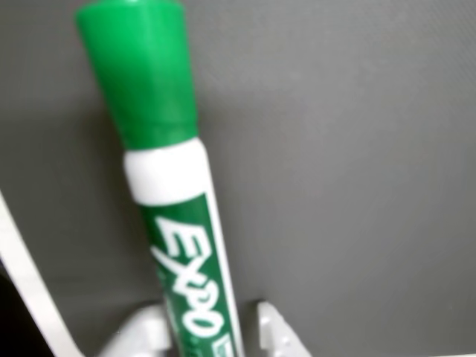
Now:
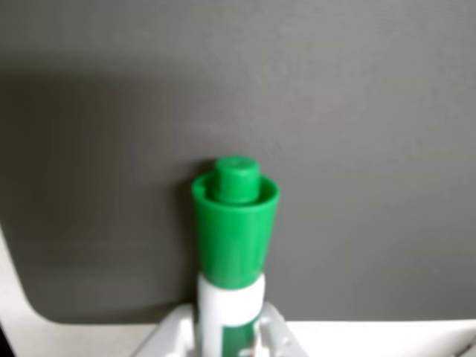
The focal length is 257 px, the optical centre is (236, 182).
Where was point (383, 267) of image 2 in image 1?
[402, 305]
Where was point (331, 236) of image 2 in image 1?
[337, 280]
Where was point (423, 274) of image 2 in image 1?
[449, 308]
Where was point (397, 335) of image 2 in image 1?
out of view
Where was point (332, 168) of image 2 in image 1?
[322, 218]
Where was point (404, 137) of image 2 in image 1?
[393, 182]
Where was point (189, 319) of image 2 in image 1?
on the gripper
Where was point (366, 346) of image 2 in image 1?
out of view
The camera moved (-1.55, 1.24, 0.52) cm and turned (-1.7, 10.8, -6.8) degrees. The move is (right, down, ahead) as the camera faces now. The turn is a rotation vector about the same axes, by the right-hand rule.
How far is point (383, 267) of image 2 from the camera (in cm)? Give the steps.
Match in image 1: (402, 305)
Lens distortion: small
With the camera's turn undone = (402, 305) rotated by (1.7, -10.8, 6.8) degrees = (325, 300)
Parallax in x = 325 - 383 = -58 px
Pixels from centre = 325 - 236 = 89 px
Depth = (focal length * move right - pixels from centre * move ahead) / parallax = (257 * (-1.55) - 89 * 0.52) / (-58) = (-398.35 - 46.28) / (-58) = -444.63 / (-58) = 7.7 cm
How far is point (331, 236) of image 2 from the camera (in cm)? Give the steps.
Match in image 1: (337, 280)
Lens distortion: small
With the camera's turn undone = (337, 280) rotated by (1.7, -10.8, 6.8) degrees = (273, 275)
Parallax in x = 273 - 331 = -58 px
Pixels from centre = 273 - 236 = 37 px
Depth = (focal length * move right - pixels from centre * move ahead) / parallax = (257 * (-1.55) - 37 * 0.52) / (-58) = (-398.35 - 19.24) / (-58) = -417.59 / (-58) = 7.2 cm
